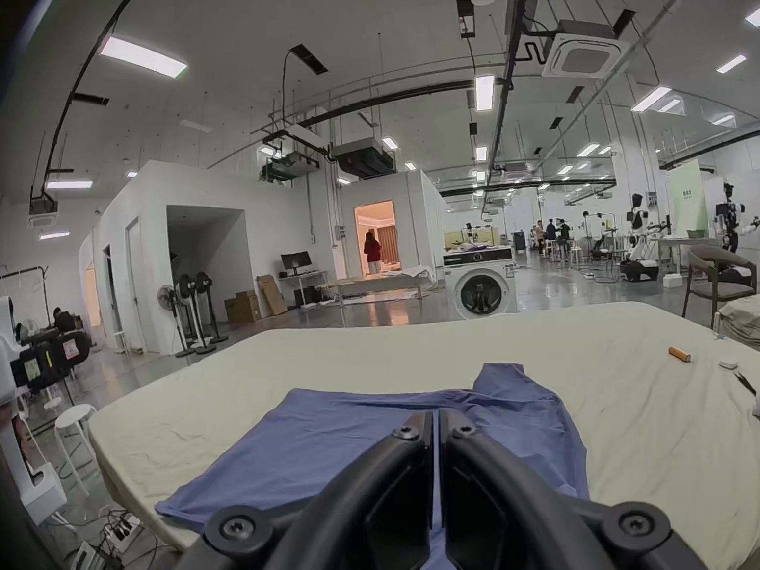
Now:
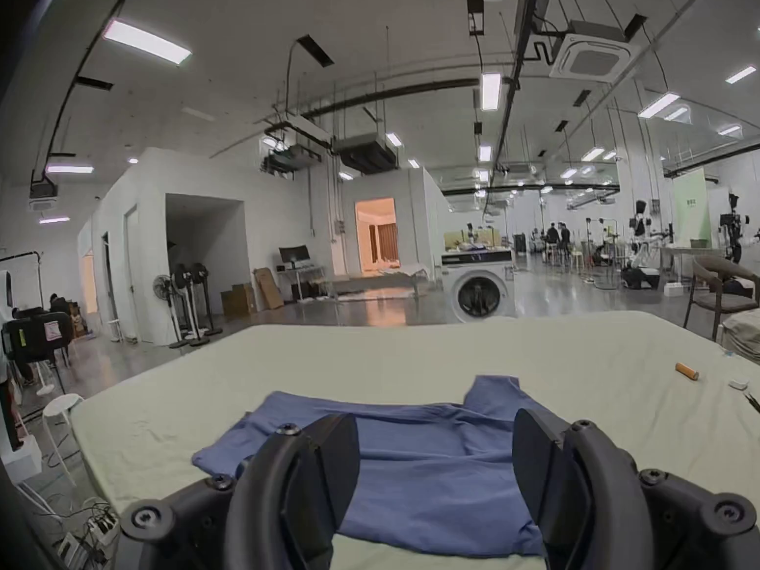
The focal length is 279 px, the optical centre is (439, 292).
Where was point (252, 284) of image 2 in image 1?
[255, 291]
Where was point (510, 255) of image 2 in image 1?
[510, 253]
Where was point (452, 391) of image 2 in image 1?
[461, 379]
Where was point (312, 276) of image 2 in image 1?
[315, 281]
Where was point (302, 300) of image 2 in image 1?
[306, 305]
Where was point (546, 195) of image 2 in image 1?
[544, 192]
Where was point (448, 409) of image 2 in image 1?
[459, 394]
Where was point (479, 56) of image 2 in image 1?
[471, 58]
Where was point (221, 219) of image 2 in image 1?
[222, 228]
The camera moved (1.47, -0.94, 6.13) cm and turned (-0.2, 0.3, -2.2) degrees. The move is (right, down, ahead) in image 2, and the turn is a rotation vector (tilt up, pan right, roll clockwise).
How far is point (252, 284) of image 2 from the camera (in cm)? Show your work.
Match in image 1: (255, 291)
Lens distortion: too large to triangulate
Estimated depth ≈ 499.4 cm
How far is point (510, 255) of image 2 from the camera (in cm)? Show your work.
Match in image 1: (510, 253)
Lens distortion: small
Without the rotation = (510, 253) rotated by (0.2, -0.3, 2.2) degrees = (510, 255)
Disparity in x = 510 − 510 = 0 px, too small to triangulate
Estimated depth ≈ 221.3 cm
